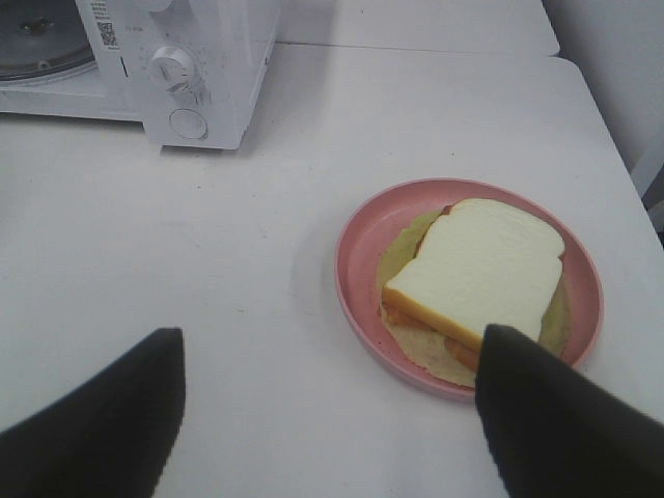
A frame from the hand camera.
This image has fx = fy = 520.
From the end effector fingertips to the sandwich near (477,272) it is 28.6 cm.
The along-axis distance from the fingertips to the pink plate near (355,272) works out to 29.2 cm.
Compared with the jaws, the pink plate near (355,272) is off to the right.
